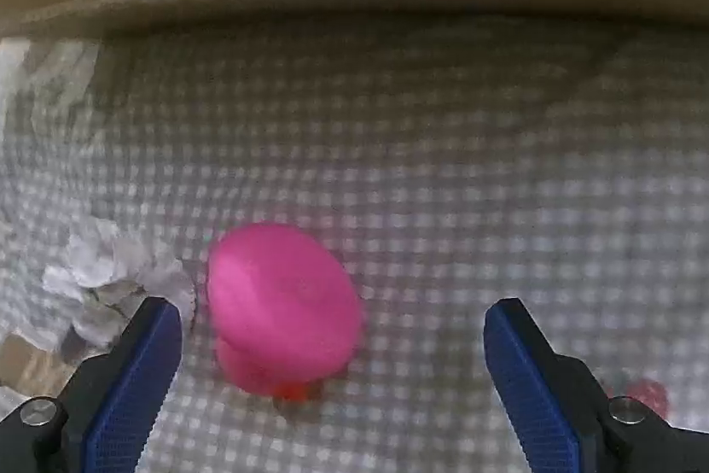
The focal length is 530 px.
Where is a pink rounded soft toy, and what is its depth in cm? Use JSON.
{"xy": [285, 306], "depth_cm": 12.8}
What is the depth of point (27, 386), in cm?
17.6
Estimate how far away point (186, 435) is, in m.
0.155
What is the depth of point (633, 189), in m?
0.124
